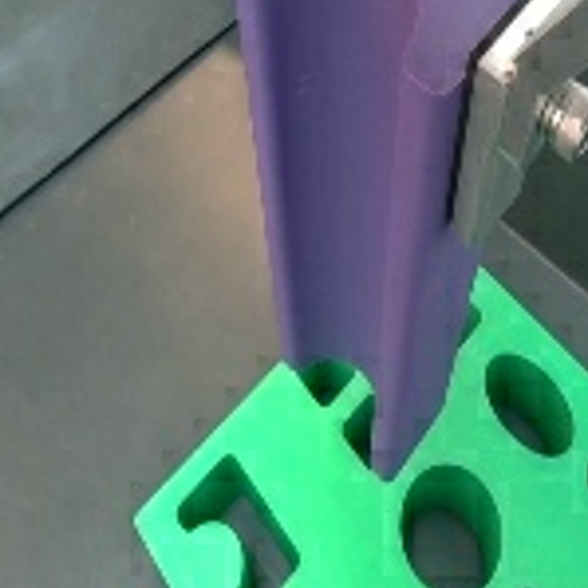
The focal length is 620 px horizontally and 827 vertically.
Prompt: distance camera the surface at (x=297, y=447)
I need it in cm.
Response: approximately 34.7 cm

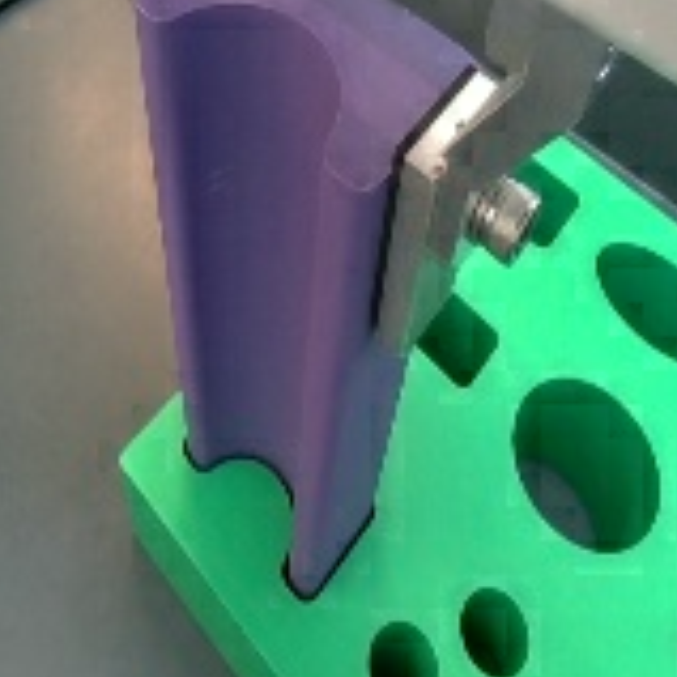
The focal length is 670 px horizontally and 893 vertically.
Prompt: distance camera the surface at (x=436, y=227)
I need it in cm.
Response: approximately 11.0 cm

